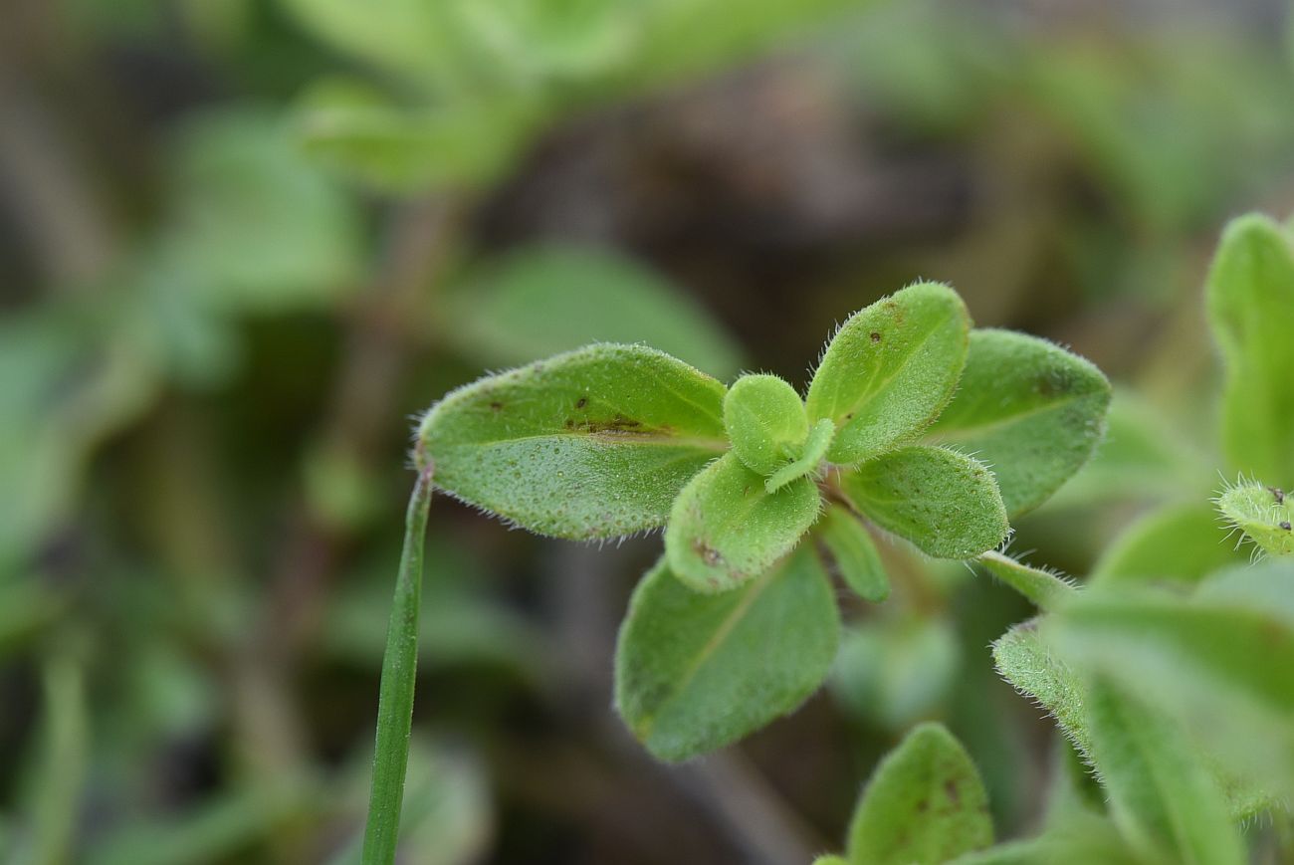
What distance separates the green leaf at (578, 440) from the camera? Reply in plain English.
I'd say 2.6 inches.

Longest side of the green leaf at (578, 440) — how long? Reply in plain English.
Somewhere around 0.4 inches.

